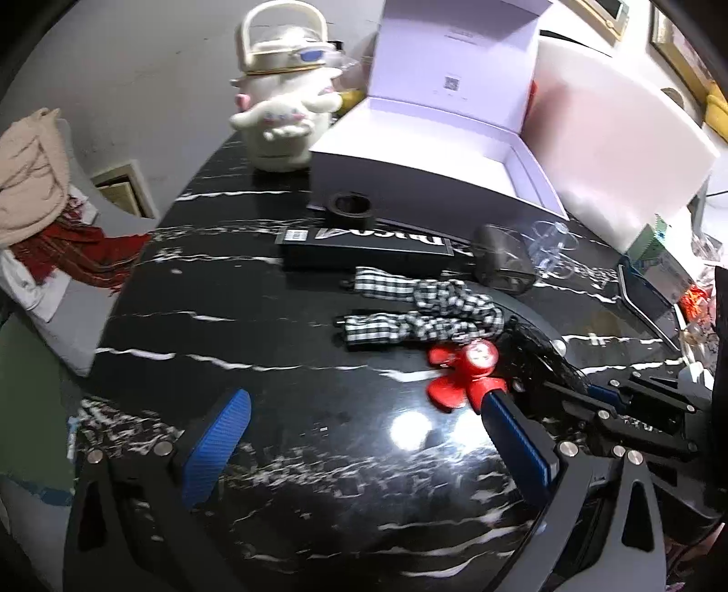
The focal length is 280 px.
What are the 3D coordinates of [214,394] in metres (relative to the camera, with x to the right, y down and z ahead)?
(-0.088, 0.051, 0.142)

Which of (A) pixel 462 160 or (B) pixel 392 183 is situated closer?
(B) pixel 392 183

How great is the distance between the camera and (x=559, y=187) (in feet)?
0.974

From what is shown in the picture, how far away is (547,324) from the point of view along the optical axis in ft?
0.513

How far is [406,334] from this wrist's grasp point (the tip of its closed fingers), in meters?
0.043

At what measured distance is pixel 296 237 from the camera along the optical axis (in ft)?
0.594

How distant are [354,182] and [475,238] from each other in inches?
4.14

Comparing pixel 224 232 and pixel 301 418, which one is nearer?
pixel 301 418

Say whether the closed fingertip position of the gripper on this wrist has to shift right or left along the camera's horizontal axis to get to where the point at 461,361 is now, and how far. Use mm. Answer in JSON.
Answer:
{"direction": "right", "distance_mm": 54}

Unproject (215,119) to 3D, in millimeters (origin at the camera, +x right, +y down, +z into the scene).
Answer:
(-350, -449, 485)

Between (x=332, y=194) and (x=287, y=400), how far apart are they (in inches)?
6.69

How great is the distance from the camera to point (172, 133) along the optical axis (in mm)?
488

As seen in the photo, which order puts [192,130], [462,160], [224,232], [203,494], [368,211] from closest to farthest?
[203,494]
[368,211]
[224,232]
[462,160]
[192,130]

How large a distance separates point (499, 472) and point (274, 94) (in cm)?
33.3

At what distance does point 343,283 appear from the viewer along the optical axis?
195mm

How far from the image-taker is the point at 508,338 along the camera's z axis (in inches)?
6.25

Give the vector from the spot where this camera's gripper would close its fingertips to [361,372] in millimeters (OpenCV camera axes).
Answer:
(0, 3, 29)

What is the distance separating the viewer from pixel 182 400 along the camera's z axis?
0.137 m

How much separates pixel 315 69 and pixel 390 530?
34.9cm

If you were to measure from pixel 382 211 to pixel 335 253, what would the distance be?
0.239ft

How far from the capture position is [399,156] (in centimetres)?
31.0

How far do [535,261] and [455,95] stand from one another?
273 mm

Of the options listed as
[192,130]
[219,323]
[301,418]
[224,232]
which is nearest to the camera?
[301,418]

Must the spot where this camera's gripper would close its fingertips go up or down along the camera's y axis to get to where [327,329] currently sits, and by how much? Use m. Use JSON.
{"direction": "up", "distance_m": 0.021}

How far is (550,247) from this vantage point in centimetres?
18.2

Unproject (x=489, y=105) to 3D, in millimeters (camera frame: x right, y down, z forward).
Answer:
(177, -283, 284)

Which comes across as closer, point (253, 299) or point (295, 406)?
point (295, 406)
